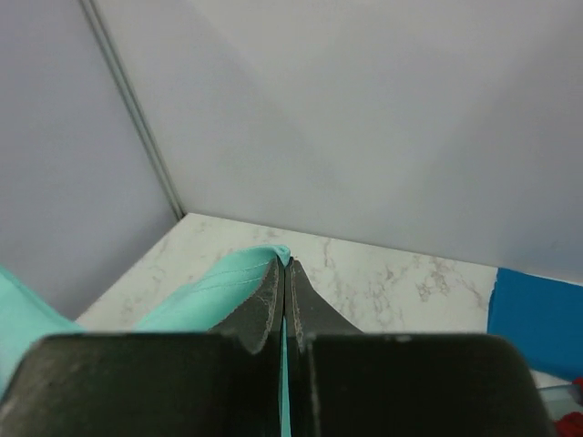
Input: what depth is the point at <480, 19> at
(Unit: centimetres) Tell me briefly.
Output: The point at <480, 19> appears at a camera distance of 50.8 cm.
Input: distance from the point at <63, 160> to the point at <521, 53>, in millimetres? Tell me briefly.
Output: The estimated distance from the point at <521, 53> to the point at <63, 160> is 922 mm.
